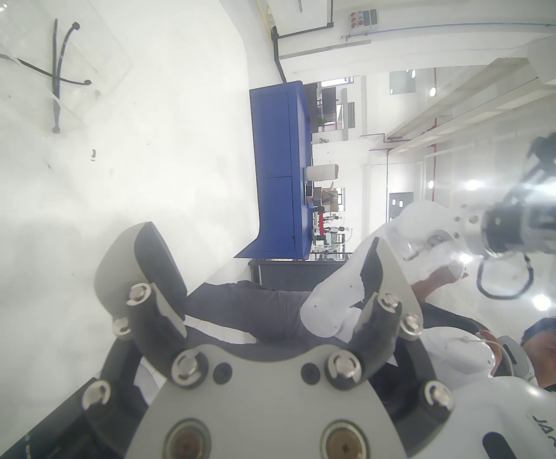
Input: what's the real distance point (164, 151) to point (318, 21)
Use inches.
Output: 188 in.
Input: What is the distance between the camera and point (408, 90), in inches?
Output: 208 in.
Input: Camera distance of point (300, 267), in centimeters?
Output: 231 cm.
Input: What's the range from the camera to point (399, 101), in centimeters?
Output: 558 cm.
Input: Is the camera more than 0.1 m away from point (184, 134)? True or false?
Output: True.
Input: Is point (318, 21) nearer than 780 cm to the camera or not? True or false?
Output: True.
